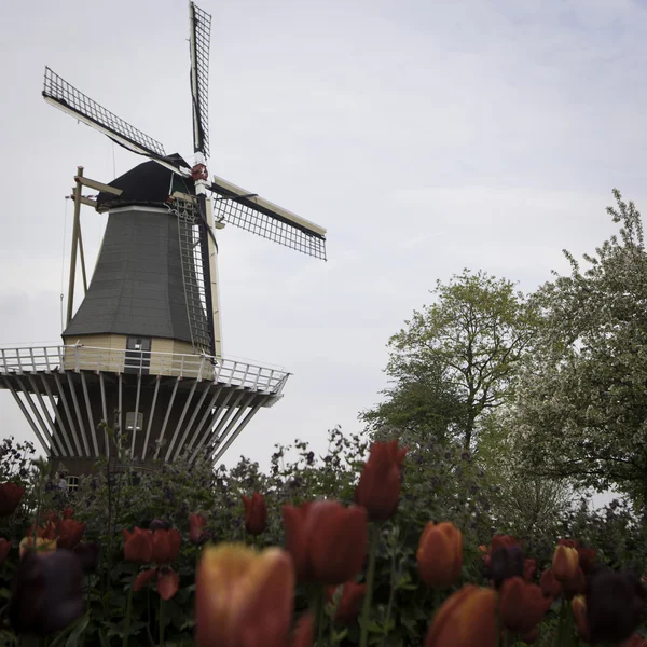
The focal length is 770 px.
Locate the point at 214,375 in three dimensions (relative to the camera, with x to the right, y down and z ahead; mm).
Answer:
(-3449, 1648, 24359)

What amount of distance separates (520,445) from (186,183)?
1539 cm

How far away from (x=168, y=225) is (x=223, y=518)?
2321 centimetres

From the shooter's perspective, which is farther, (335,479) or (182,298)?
(182,298)

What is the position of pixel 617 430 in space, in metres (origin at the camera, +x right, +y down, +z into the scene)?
(6.51, 2.38, 17.12)

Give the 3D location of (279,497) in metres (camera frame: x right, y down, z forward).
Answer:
(-0.32, 1.28, 5.70)

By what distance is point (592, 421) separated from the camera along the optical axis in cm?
1750

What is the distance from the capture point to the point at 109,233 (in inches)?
1084

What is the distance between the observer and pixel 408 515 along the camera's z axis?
448 cm

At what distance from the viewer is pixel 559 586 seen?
258 centimetres

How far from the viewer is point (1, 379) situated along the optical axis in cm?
2528

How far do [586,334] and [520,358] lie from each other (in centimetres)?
1134

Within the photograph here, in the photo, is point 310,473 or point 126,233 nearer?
point 310,473

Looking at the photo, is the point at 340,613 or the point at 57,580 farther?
the point at 340,613

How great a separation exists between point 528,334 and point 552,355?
11811 mm

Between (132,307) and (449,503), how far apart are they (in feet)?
68.8

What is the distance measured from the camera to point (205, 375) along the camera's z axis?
956 inches

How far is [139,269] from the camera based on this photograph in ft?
87.4

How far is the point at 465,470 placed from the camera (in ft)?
21.3

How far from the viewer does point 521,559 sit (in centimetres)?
241

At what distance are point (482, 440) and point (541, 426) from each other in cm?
1225

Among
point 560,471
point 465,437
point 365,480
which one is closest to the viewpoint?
point 365,480

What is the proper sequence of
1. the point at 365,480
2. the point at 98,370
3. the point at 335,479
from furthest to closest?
the point at 98,370
the point at 335,479
the point at 365,480
